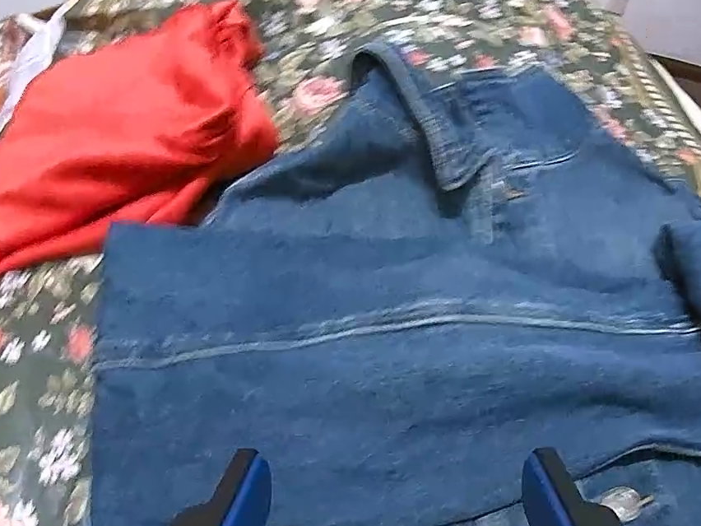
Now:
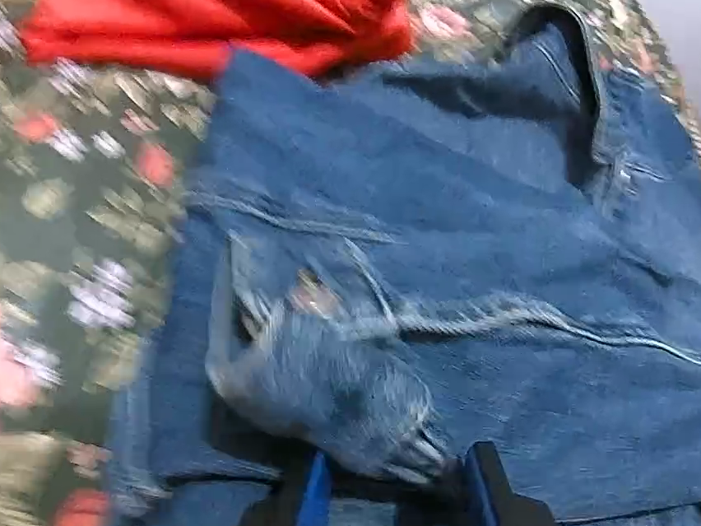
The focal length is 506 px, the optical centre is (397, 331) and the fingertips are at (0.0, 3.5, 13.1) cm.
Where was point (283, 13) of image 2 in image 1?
[147, 170]
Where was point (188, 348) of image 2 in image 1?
[102, 486]
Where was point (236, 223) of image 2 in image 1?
[124, 378]
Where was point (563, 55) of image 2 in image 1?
[384, 99]
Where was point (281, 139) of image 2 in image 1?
[153, 293]
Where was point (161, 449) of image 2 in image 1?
out of view
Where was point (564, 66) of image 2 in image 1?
[389, 109]
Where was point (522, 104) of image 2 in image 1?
[365, 163]
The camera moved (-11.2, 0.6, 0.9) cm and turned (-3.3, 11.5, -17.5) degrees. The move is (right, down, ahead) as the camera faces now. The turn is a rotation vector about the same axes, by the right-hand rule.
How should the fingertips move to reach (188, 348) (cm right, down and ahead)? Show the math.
Same point in image 1: (102, 486)
Lens distortion: too large to triangulate
Estimated depth ≈ 15.3 cm
Right of the camera ≈ -6.7 cm
Down from the camera ≈ 0.6 cm
From the fingertips = (right, down, depth) - fingertips = (-6.7, 0.6, 15.3) - (0.0, 3.5, 13.1) = (-6.7, -2.9, 2.2) cm
Between the fingers? no
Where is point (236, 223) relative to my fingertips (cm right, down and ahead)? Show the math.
Same point in image 1: (124, 378)
Lens distortion: too large to triangulate
Estimated depth ≈ 17.9 cm
Right of the camera ≈ -6.0 cm
Down from the camera ≈ -4.0 cm
From the fingertips = (right, down, depth) - fingertips = (-6.0, -4.0, 17.9) - (0.0, 3.5, 13.1) = (-6.0, -7.5, 4.8) cm
Between the fingers? no
